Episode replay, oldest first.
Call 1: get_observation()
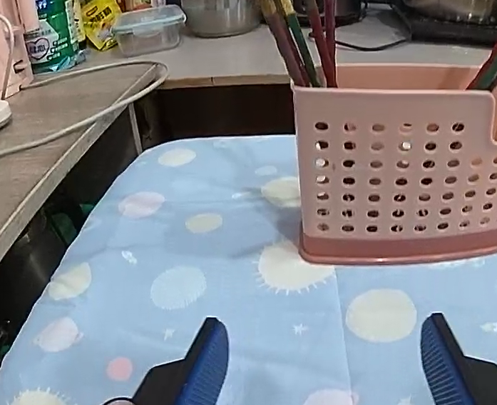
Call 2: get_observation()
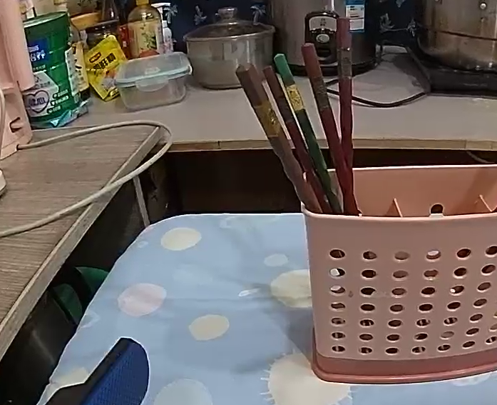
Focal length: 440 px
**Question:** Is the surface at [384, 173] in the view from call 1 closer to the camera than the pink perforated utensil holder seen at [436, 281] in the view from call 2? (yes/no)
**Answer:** no

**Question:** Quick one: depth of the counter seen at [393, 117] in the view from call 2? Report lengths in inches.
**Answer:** around 26.2 inches

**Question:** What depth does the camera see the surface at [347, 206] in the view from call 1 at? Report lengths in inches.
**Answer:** around 12.7 inches

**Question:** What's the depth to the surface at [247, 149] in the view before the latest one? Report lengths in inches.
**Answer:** around 20.8 inches

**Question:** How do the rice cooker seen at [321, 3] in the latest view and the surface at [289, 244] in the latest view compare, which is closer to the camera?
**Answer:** the surface at [289, 244] in the latest view

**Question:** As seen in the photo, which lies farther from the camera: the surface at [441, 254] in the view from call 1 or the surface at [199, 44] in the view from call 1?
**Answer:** the surface at [199, 44] in the view from call 1

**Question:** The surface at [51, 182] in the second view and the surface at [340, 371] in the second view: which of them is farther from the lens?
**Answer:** the surface at [51, 182] in the second view

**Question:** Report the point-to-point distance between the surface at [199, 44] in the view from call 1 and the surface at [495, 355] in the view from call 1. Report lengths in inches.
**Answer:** around 30.8 inches

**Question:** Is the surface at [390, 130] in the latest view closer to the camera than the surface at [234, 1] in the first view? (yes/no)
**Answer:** yes

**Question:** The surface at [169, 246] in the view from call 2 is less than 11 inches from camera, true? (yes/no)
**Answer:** no

